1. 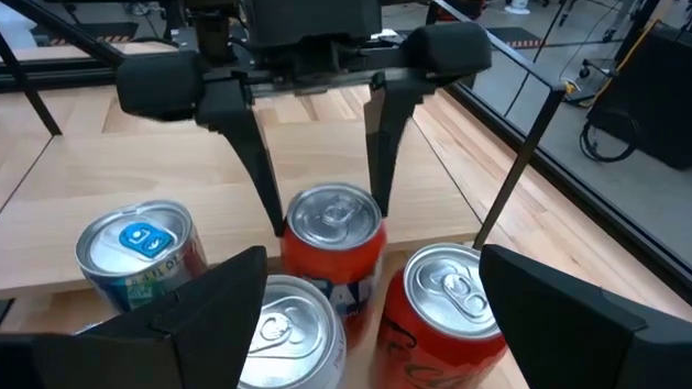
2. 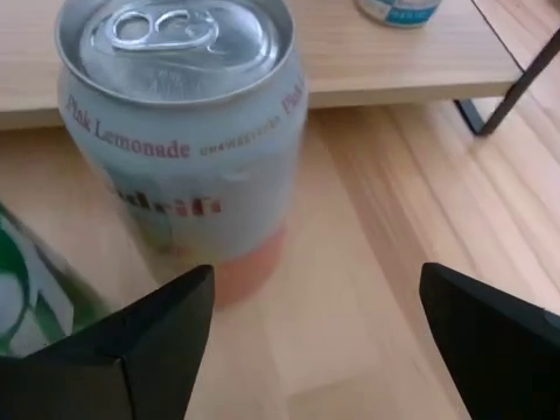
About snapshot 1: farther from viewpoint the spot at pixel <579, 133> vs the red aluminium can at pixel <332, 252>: The spot at pixel <579, 133>
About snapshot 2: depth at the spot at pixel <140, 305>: 7.8 cm
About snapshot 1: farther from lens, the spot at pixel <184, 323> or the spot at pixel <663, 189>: The spot at pixel <663, 189>
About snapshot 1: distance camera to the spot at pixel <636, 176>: 182.0 cm
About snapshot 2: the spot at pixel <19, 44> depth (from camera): 19.3 cm
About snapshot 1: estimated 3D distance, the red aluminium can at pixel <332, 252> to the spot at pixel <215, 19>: 52.1 cm
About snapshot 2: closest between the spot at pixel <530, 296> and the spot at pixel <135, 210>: The spot at pixel <135, 210>
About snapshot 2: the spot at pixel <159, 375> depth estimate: 7.1 cm
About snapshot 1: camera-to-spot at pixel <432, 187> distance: 34.7 cm
